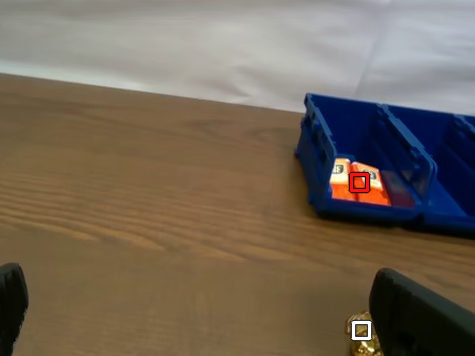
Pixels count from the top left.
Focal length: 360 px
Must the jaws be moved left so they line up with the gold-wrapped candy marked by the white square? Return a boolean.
false
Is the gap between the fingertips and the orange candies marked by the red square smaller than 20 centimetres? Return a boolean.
false
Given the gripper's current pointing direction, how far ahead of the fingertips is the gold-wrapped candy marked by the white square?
11 centimetres along the approach axis.
